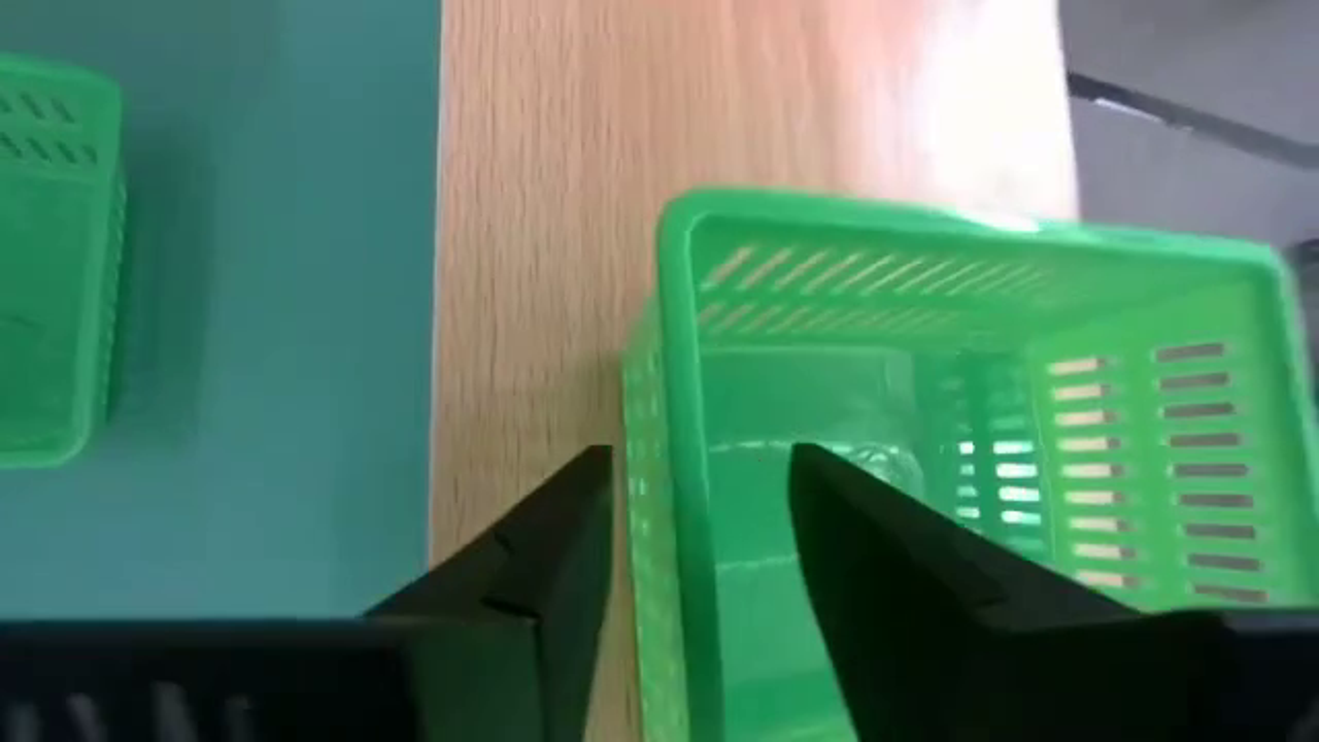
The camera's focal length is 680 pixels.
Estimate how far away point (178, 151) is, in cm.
24.3
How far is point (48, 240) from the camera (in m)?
0.223
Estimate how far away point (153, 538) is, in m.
0.227
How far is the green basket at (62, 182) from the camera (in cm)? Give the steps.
True size ~ 12.0 cm
Edges: (61, 66), (61, 462)
Apparent size = 462 - 66 = 396 px
Depth = focal length * true size / apparent size = 680 * 12.0 / 396 = 20.6 cm
